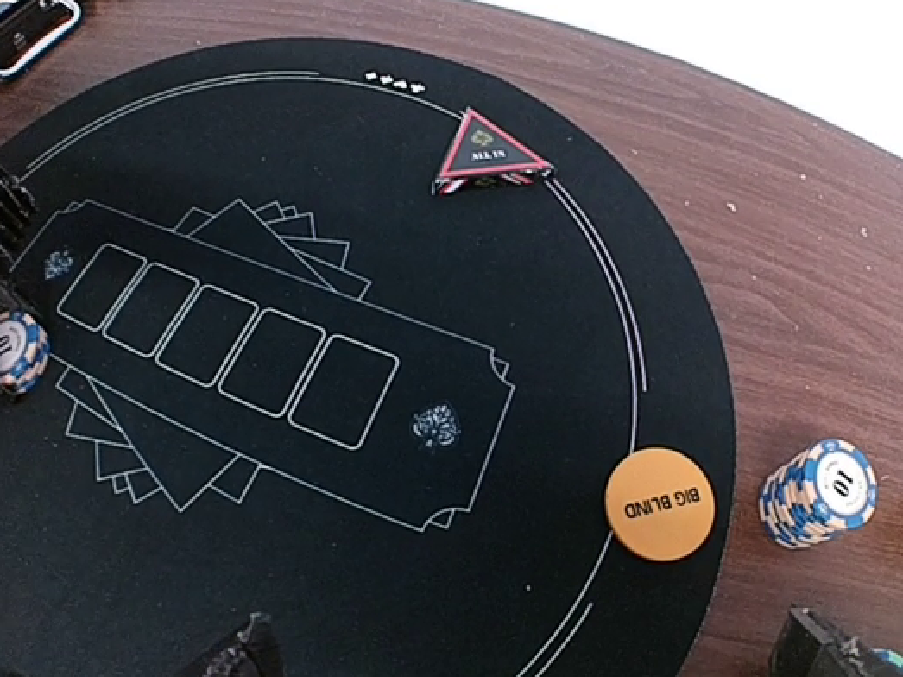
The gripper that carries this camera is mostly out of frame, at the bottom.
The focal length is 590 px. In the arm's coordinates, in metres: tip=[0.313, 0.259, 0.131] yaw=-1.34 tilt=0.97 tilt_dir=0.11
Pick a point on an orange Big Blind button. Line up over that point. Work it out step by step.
Orange Big Blind button: pixel (660, 501)
Where the gripper would land: (482, 664)
Offset right in the image ≈ 0.073 m
Offset up in the image ≈ 0.064 m
Image right, in the arm's axes = (cos(yaw), sin(yaw)) = (cos(-1.34), sin(-1.34)) = (0.229, -0.973)
Image up, in the arm's axes = (-sin(yaw), cos(yaw)) = (0.973, 0.229)
Move = offset right × image right + offset up × image up = 0.073 × (0.229, -0.973) + 0.064 × (0.973, 0.229) = (0.079, -0.056) m
New position = tip + move = (0.313, 0.259) + (0.079, -0.056) = (0.392, 0.203) m
Length of the move = √(0.079² + (-0.056)²) = 0.097 m
Lined up before moving (within 0.02 m)? 0.097 ≥ 0.02, so no
